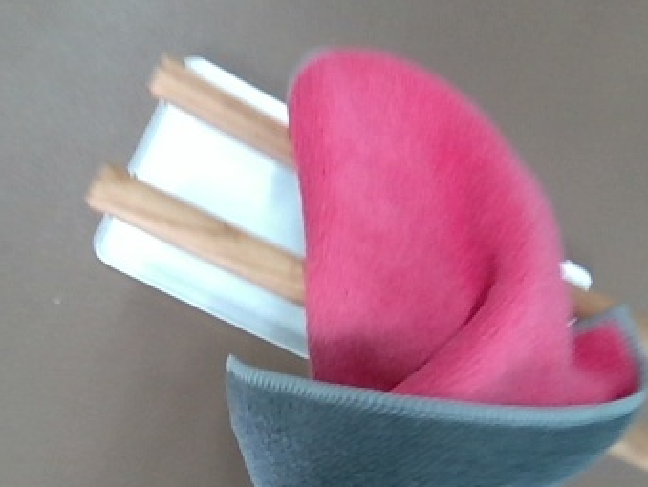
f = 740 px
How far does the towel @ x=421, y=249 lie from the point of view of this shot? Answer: 9.6 inches.
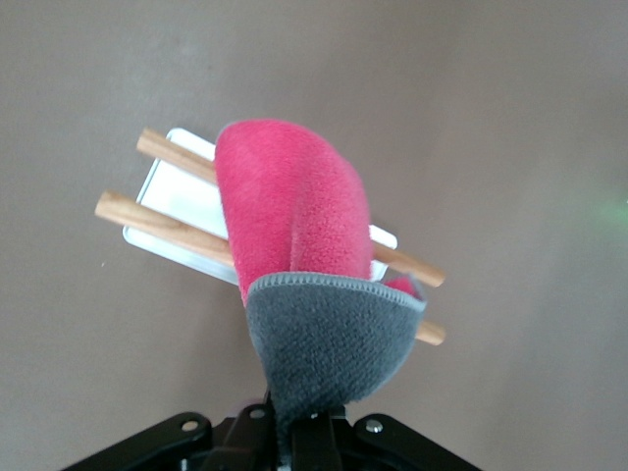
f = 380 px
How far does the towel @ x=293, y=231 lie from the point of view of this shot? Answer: 6.3 inches.
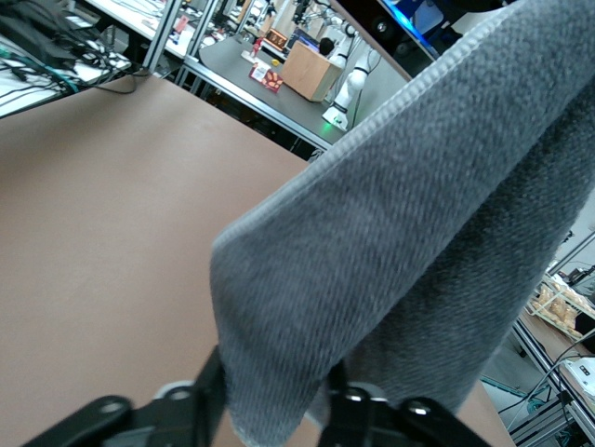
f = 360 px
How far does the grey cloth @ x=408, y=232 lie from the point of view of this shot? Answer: 4.8 inches.
